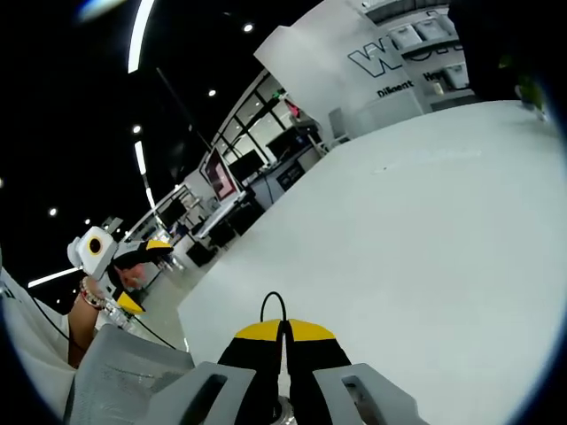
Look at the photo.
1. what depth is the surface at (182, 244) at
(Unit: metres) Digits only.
3.281
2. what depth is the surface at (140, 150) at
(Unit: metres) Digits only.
2.074
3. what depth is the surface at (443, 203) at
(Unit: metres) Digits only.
0.205
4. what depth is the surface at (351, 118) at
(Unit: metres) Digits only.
1.841
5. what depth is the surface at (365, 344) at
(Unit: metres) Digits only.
0.143
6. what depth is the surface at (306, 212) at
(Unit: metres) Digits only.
0.497
